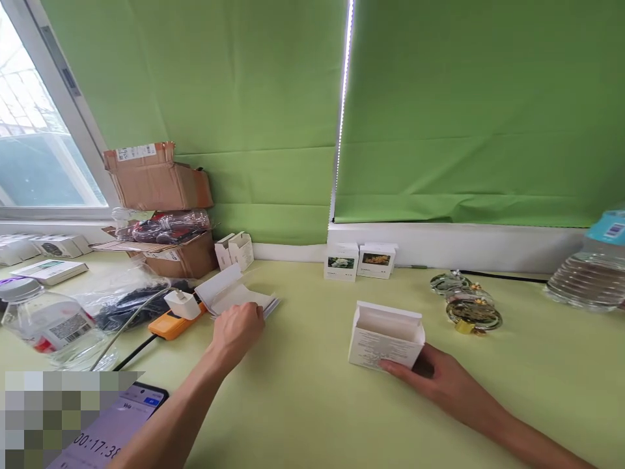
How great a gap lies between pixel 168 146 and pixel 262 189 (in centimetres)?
26.1

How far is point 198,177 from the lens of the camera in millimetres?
522

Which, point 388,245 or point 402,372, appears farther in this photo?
point 388,245

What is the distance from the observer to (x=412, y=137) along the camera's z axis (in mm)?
581

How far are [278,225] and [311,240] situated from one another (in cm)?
11.2

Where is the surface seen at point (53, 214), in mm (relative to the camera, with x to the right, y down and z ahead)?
(-1125, -112, 716)

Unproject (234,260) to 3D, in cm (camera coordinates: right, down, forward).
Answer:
(-21.9, 9.7, 54.7)

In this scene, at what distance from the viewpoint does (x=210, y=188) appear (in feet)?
1.877

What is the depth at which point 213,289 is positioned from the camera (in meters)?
0.421

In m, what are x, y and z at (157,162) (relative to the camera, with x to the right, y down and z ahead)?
(-0.378, -0.236, 0.441)

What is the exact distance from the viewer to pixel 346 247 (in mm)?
542

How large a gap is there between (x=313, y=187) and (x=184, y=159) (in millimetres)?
410

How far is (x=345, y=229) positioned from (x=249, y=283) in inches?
13.19

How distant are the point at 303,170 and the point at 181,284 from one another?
480 mm

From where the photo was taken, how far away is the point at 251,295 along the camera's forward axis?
1.458 feet

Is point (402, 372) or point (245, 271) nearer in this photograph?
point (402, 372)

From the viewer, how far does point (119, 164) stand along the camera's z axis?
45.3cm

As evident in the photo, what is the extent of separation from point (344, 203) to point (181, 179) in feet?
1.501

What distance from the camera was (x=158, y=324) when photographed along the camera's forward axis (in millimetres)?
347

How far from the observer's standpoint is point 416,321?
0.994 feet
